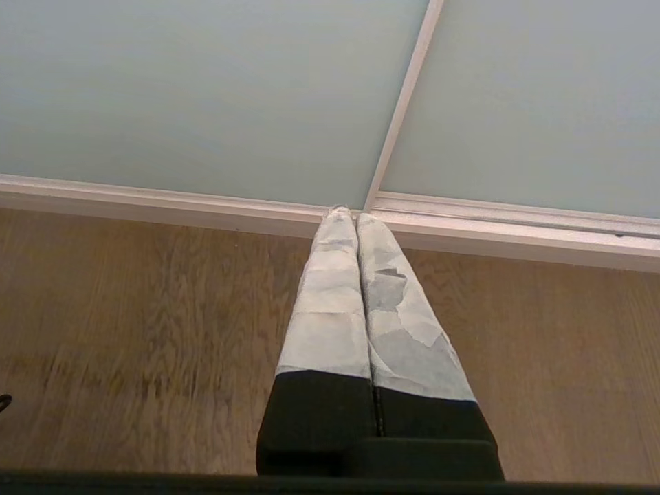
what is distance of pixel (338, 42) to the camera Approx. 46.0 centimetres
Taking 100 centimetres as the threshold, is pixel (297, 241) beyond it from the camera? No
I'd like the distance from the camera to pixel (229, 254). Approx. 77.4 centimetres
Distance from camera to pixel (14, 391): does it exceed 40 centimetres? Yes
How far away does pixel (245, 227) sit from the point where this was shot? Approx. 78.9 centimetres
What's the range from the camera to pixel (265, 359)? Approx. 70.3 centimetres
